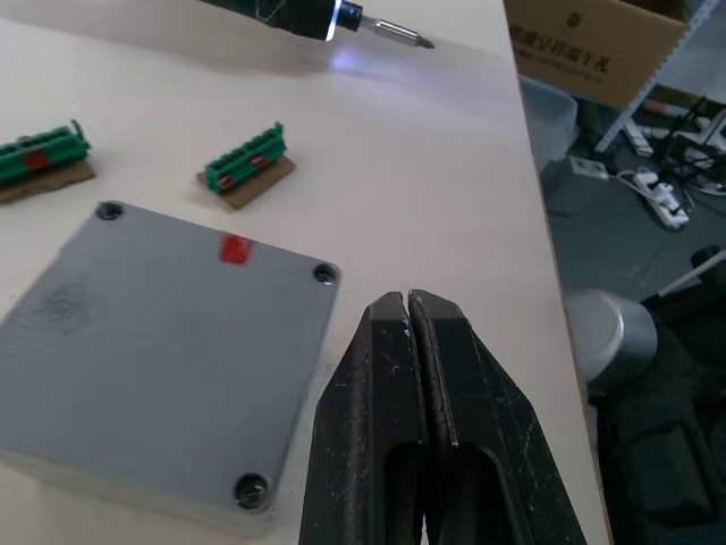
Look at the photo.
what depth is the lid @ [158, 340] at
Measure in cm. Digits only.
11.2
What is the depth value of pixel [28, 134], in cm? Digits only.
21.4
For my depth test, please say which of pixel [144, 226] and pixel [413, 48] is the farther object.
pixel [413, 48]
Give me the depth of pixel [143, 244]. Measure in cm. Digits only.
12.8
